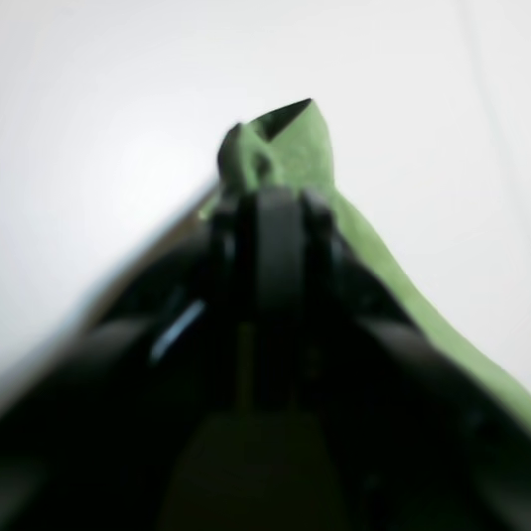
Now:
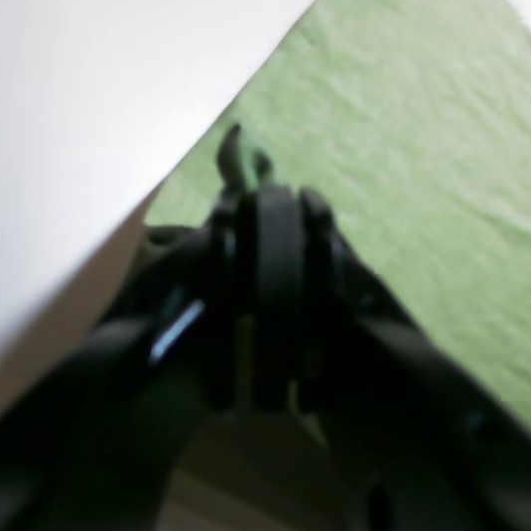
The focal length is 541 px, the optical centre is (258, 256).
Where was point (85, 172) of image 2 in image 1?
out of view
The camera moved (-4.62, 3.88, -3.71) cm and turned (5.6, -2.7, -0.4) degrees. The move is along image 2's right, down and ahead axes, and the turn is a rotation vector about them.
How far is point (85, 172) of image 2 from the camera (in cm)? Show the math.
In image 1: out of view, so can't triangulate
Estimated depth ≈ 21.6 cm
